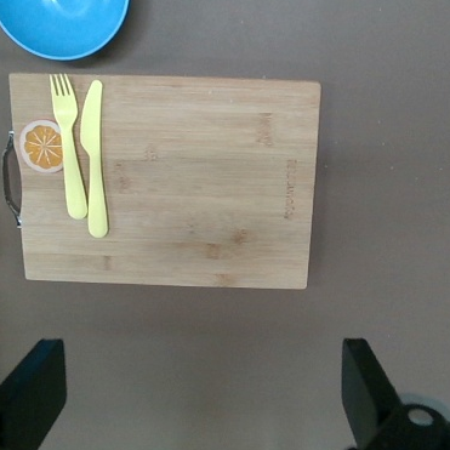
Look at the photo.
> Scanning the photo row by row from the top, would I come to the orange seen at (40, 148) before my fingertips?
Yes.
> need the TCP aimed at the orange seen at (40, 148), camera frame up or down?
Up.
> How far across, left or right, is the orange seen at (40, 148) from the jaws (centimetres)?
Left: 19.9 centimeters.
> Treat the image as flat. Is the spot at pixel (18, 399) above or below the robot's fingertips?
Below.
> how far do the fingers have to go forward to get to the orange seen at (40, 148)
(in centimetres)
Around 34.7 centimeters.
